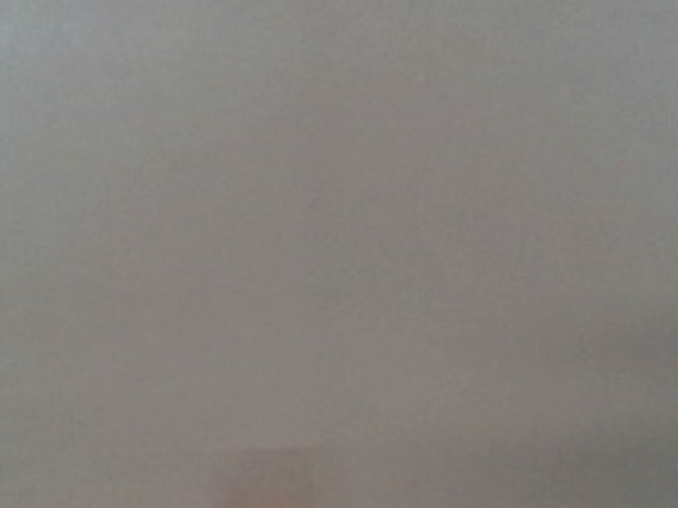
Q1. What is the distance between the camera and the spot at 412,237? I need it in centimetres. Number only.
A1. 58.0

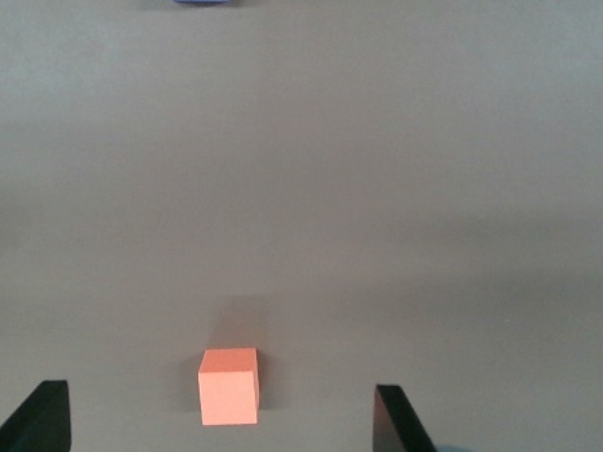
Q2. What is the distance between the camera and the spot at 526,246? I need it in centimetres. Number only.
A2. 60.8

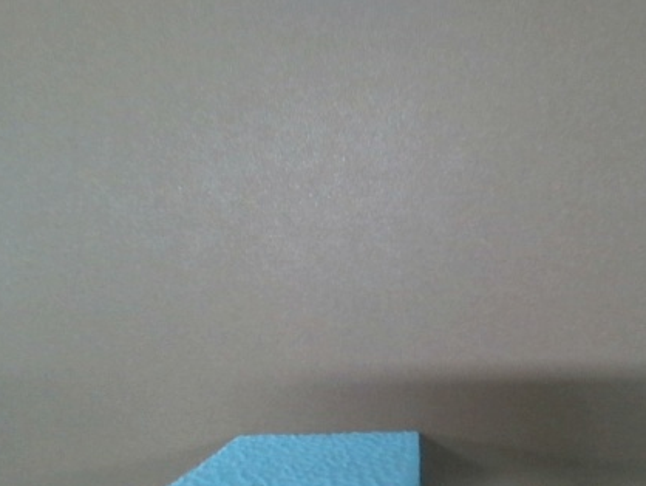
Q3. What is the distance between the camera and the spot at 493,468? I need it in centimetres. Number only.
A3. 17.9

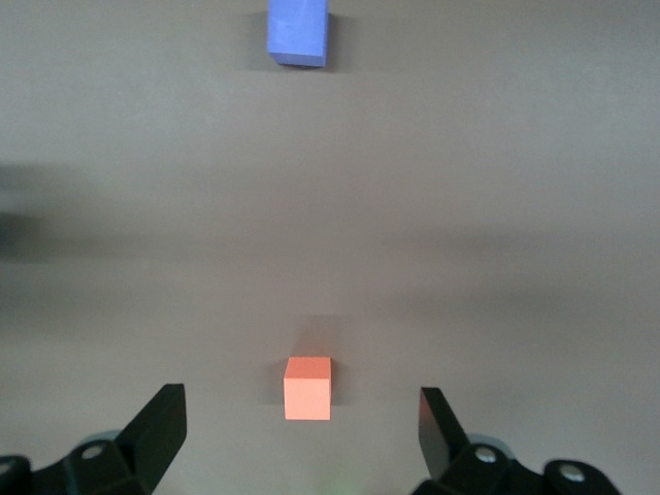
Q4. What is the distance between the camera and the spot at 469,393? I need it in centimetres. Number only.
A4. 59.0

